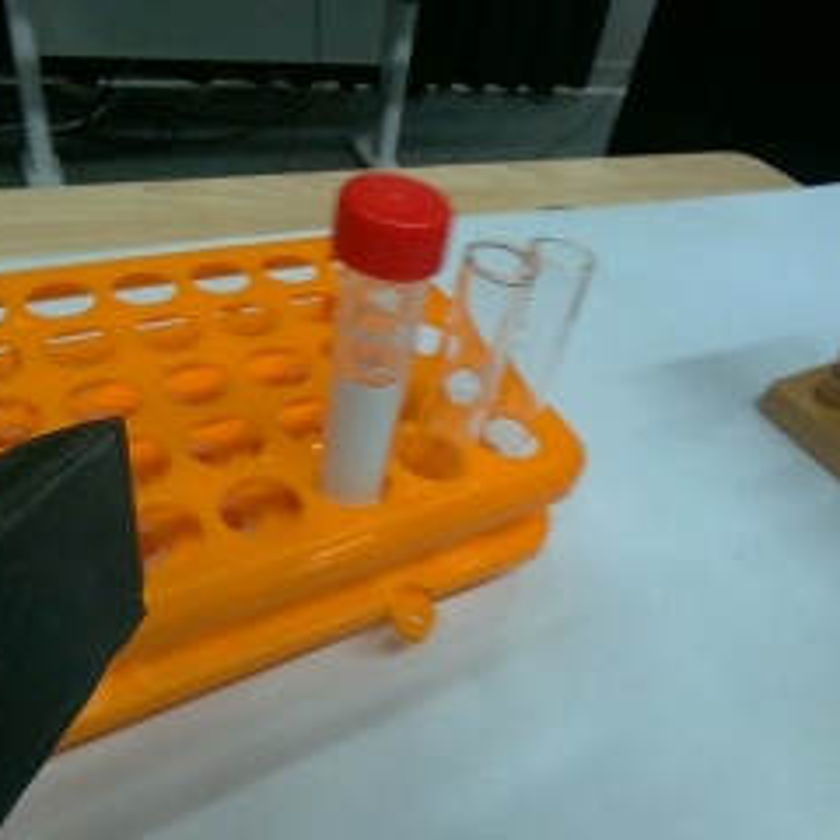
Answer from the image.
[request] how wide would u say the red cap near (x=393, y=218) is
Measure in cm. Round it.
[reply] 2 centimeters
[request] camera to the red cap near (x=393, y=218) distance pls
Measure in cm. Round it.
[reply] 13 centimeters
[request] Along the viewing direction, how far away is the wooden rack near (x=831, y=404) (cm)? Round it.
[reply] 30 centimeters
